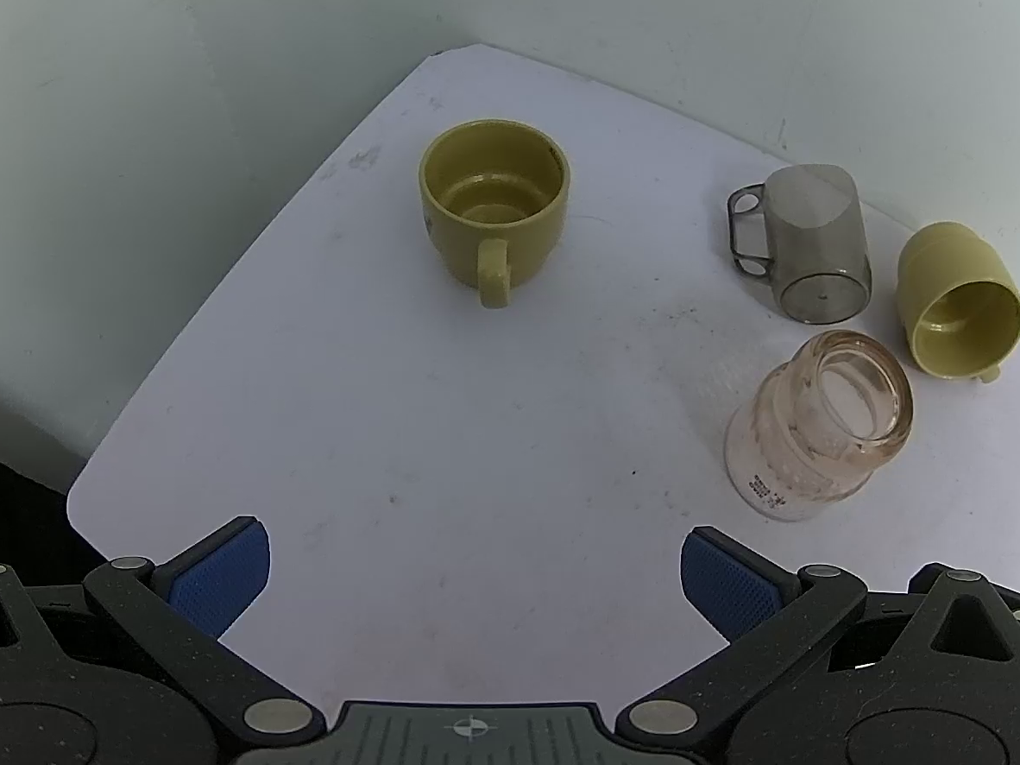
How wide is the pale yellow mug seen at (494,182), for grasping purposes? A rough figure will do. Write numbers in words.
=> Four inches
